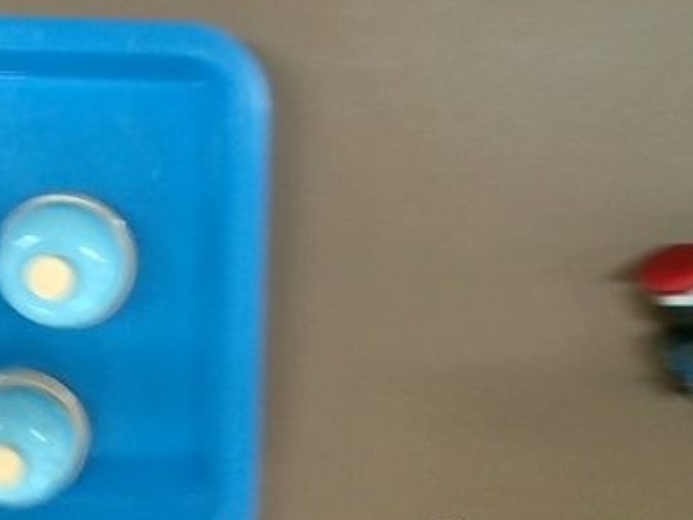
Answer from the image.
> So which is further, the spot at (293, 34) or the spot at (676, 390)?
Farther: the spot at (676, 390)
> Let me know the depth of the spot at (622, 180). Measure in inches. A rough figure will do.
Approximately 16 inches.
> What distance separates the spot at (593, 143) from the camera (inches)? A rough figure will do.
It's roughly 16 inches from the lens.
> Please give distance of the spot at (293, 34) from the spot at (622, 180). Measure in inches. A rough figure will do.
About 7 inches.
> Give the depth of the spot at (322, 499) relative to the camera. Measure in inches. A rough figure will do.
Its depth is about 16 inches.
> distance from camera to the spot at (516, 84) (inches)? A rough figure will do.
It's roughly 15 inches from the lens.
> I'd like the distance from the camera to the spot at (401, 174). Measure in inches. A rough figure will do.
Somewhere near 15 inches.
